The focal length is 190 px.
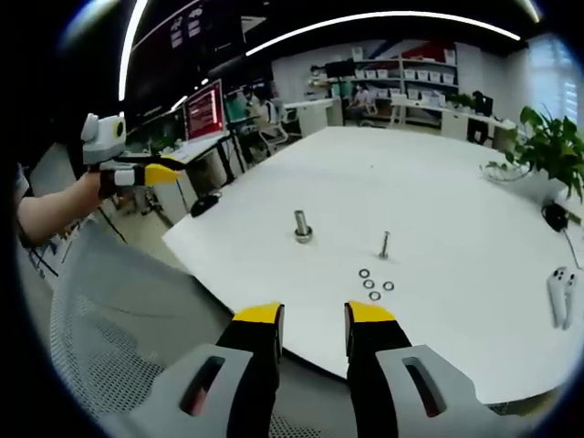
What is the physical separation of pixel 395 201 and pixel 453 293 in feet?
0.903

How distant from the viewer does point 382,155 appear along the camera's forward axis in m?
0.696

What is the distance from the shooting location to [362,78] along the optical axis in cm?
424.5

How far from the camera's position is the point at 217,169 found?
223.7cm

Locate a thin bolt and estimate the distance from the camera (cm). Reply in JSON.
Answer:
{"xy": [384, 250], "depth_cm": 31.3}

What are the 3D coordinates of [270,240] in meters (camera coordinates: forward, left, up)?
(0.419, 0.081, -0.048)

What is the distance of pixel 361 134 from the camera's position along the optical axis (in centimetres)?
96.8

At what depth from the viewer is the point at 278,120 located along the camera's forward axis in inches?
94.82

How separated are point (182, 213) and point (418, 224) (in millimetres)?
2359

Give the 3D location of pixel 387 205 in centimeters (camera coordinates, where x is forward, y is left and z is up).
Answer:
(44.3, -19.5, 3.1)

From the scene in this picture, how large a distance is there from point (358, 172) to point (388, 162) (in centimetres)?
13.9

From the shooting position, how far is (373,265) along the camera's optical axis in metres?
0.318

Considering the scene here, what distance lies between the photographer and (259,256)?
383 mm

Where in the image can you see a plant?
(547, 146)

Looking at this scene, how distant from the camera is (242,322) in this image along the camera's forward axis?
0.080 m

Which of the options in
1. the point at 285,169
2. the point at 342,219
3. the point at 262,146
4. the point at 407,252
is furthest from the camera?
the point at 262,146

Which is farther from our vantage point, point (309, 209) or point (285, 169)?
point (285, 169)

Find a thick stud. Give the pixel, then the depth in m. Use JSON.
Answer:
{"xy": [301, 225], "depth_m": 0.379}

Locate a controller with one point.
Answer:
[558, 297]

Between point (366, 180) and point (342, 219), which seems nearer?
point (342, 219)

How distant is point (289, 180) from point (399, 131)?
0.777m
